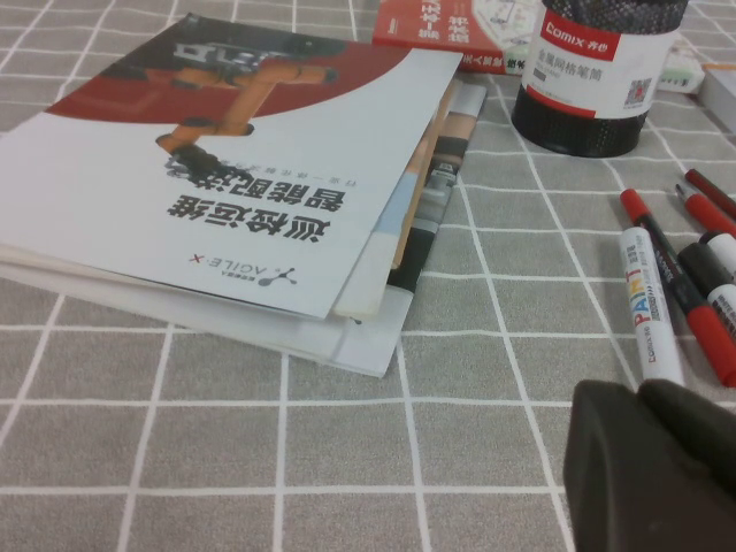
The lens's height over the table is 209 mm.
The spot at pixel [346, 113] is 17 mm above the table.
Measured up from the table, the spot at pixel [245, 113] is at 16 mm.
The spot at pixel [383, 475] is 0 mm above the table.
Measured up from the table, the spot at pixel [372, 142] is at 19 mm.
